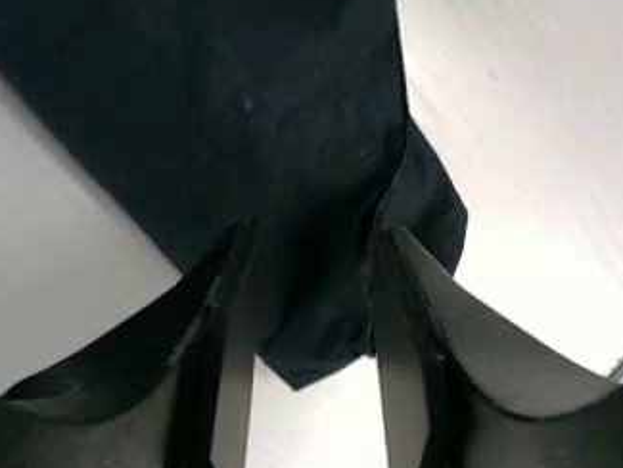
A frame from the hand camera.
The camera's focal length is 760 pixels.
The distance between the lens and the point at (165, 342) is 9.3 centimeters.
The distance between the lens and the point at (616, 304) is 23.1 centimeters.
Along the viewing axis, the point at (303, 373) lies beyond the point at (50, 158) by 3.0 centimeters.
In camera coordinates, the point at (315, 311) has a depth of 18.6 centimeters.
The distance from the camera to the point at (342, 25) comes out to 17.3 centimeters.
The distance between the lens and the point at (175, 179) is 16.9 centimeters.
